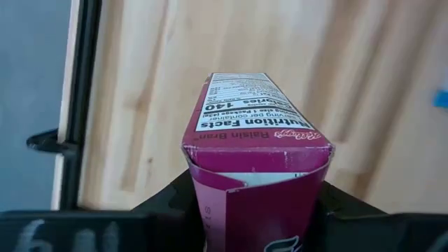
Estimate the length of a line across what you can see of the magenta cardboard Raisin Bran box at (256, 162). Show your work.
Actual size ≈ 3.4 cm
Edge pixels: (188, 162), (328, 162)
Apparent size = 328 - 188 = 140 px
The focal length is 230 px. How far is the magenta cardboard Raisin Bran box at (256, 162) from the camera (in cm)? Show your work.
Depth = focal length · actual size / apparent size = 230 · 3.4 / 140 = 5.6 cm
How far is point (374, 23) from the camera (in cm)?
31.2
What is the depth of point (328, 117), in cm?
34.2
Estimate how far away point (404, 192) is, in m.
0.32
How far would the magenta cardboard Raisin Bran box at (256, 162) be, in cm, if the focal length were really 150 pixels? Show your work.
Depth = focal length · actual size / apparent size = 150 · 3.4 / 140 = 3.6 cm
